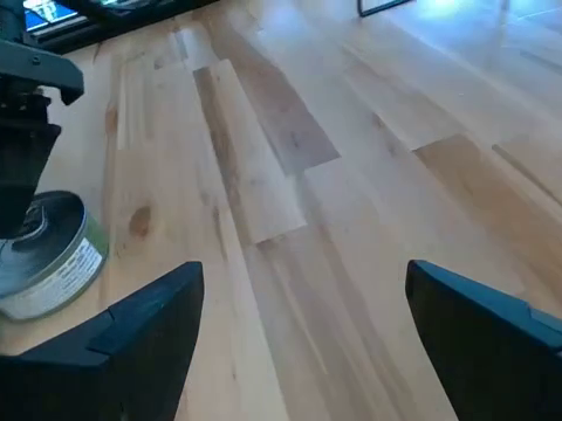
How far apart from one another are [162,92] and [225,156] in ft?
0.52

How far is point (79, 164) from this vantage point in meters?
0.35

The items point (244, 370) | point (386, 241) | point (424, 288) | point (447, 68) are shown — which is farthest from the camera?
point (447, 68)

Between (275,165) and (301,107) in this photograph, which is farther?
(301,107)

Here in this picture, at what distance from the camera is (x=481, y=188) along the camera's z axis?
22.8cm

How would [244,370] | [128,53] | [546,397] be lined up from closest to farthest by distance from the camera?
[546,397]
[244,370]
[128,53]

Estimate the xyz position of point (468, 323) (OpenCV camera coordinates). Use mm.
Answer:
(38, 23, 78)

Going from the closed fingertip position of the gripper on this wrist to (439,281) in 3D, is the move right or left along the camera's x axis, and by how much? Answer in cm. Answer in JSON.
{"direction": "right", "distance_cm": 2.8}

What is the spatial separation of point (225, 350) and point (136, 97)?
0.33m

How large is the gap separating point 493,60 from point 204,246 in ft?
0.92

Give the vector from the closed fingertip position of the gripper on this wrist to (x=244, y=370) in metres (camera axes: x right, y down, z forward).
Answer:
(-0.027, 0.059, 0.074)

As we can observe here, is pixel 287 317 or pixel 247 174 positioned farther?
pixel 247 174

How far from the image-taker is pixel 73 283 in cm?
23.9

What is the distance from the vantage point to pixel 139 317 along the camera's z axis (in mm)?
70

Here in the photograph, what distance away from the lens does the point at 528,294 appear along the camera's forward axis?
7.07 inches

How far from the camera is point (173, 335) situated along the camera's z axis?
0.269 ft

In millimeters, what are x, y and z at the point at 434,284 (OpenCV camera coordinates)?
(36, 18, 90)

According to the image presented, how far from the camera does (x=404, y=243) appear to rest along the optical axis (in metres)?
0.21

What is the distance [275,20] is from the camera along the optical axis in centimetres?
48.3

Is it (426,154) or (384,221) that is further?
(426,154)

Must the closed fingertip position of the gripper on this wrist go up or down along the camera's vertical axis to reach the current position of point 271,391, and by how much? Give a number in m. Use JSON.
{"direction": "down", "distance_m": 0.065}

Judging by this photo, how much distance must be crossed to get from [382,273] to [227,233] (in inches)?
3.98

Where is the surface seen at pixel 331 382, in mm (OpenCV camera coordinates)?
(23, 78, 171)

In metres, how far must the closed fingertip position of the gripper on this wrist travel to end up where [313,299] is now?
0.10

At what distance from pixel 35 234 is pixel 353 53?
320mm

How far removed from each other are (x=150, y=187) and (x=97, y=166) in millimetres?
74

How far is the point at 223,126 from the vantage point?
1.107ft
